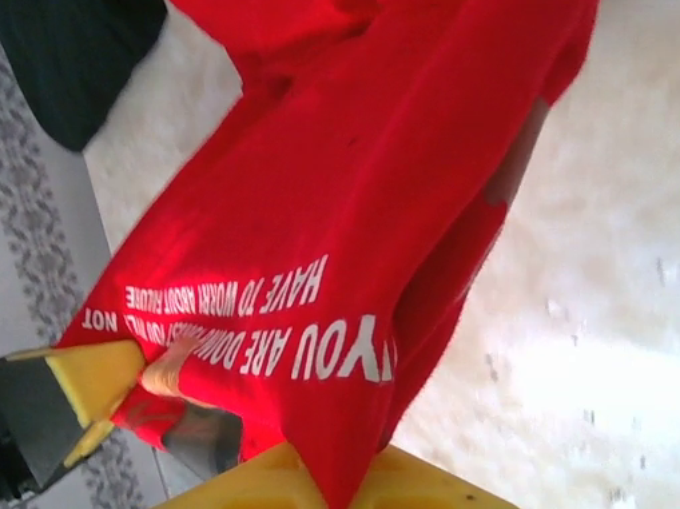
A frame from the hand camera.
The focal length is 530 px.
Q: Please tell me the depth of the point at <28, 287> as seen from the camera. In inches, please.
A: 27.2
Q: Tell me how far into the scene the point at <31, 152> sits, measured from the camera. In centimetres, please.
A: 68.8
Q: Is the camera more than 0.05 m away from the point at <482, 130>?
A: Yep
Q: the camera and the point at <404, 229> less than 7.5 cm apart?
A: Nope
